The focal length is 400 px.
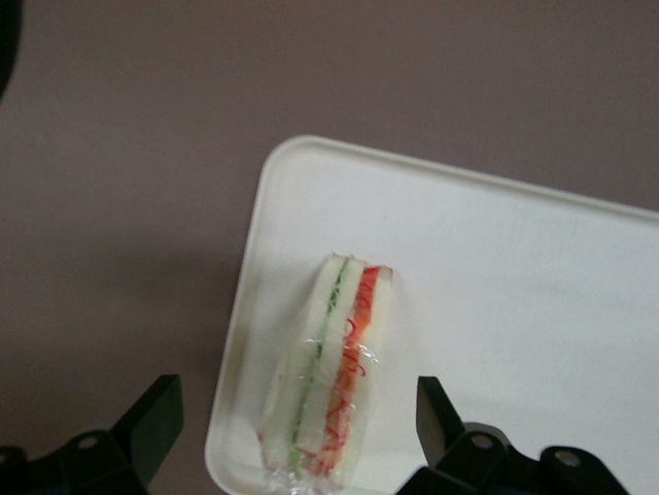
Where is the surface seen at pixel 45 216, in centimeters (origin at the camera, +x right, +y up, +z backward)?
(-21.2, 2.7, -29.3)

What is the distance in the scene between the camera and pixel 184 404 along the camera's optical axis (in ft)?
0.98

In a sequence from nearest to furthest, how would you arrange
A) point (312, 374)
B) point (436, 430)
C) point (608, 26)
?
point (436, 430), point (312, 374), point (608, 26)

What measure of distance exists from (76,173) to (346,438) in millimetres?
263

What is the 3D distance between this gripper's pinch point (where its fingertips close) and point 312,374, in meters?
0.06

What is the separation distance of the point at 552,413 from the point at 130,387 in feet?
1.04

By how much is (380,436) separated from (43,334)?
26.3 cm

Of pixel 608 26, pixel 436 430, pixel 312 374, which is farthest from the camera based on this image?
pixel 608 26

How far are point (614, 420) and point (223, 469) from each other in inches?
11.57

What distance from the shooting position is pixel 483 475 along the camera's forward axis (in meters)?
0.09

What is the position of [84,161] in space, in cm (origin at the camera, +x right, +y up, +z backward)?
(-18.2, 6.7, -29.2)

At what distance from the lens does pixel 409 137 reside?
291mm

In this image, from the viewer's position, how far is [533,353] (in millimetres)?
296

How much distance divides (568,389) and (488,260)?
0.12 metres

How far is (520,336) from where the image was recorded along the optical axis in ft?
0.97

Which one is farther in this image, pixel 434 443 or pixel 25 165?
pixel 25 165

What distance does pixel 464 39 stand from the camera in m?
0.29

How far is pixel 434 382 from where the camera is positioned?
14.0cm

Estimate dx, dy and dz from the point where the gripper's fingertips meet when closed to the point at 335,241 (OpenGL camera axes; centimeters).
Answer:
(1.4, 6.0, -12.9)

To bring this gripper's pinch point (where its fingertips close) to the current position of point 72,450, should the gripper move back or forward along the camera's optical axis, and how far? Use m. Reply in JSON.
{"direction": "back", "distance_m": 0.063}

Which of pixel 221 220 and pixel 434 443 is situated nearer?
pixel 434 443

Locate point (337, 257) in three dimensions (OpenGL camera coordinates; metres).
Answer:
(0.004, -0.003, -0.293)

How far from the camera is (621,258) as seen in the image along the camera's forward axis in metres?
0.29

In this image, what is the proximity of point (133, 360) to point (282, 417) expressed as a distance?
144mm

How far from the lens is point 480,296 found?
0.29 m

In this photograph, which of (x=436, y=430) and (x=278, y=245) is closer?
(x=436, y=430)

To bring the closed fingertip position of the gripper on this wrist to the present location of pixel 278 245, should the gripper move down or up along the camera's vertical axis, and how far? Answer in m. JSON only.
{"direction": "up", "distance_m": 0.057}
